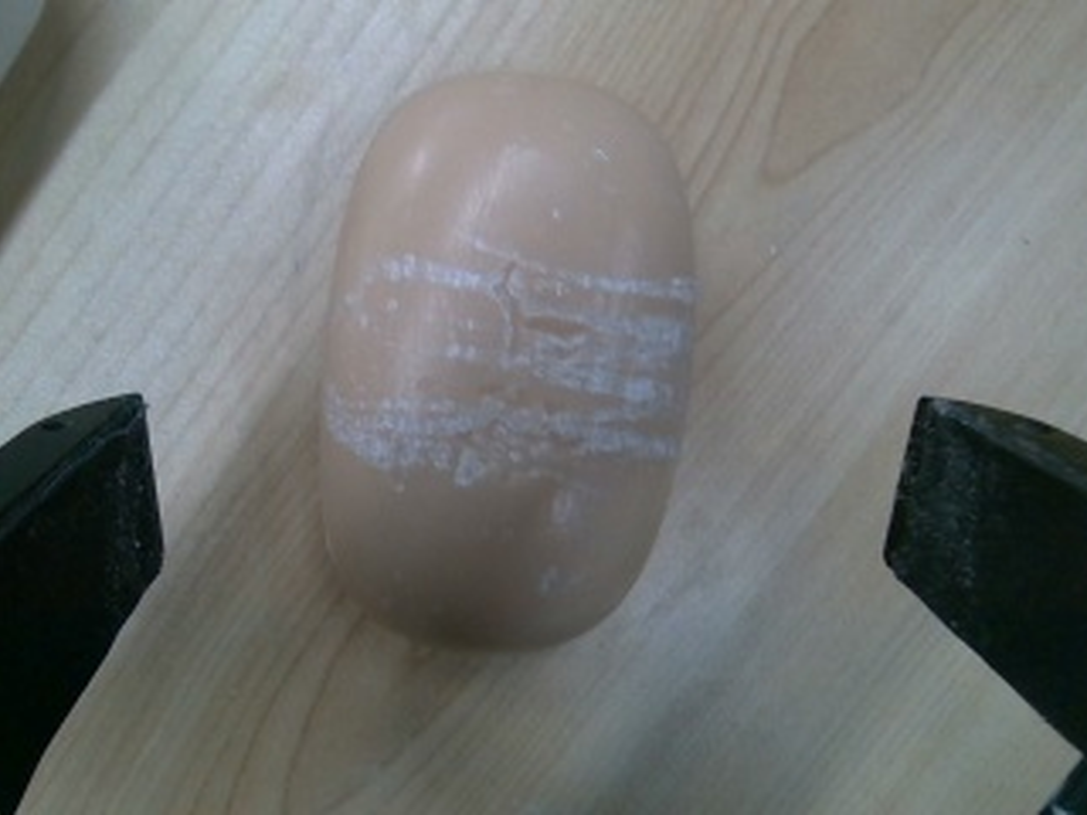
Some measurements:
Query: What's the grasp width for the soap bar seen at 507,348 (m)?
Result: Just about 0.055 m.
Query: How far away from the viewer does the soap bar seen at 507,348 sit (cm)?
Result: I'd say 10.6 cm.
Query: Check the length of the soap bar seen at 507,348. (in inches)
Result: 3.5 in.
